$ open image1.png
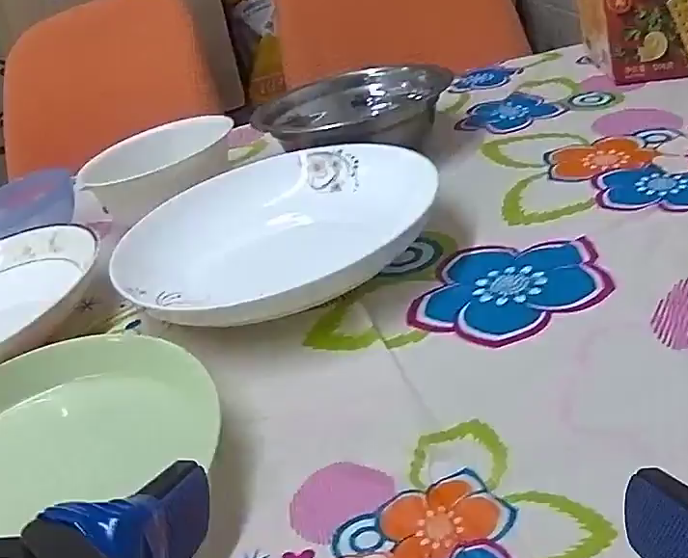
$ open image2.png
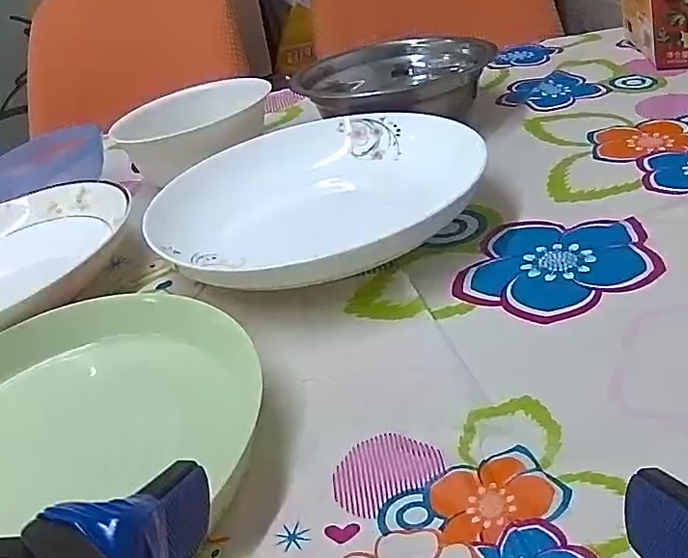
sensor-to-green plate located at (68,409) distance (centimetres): 28.7
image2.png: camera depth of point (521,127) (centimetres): 45.5
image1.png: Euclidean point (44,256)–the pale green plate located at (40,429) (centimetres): 18.0
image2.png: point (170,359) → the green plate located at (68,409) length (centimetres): 5.0
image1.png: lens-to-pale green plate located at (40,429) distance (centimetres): 30.5
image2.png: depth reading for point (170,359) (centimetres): 30.5
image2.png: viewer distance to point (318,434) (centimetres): 24.6
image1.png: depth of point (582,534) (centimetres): 19.3
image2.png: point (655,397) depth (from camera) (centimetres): 22.2
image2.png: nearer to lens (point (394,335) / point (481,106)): point (394,335)
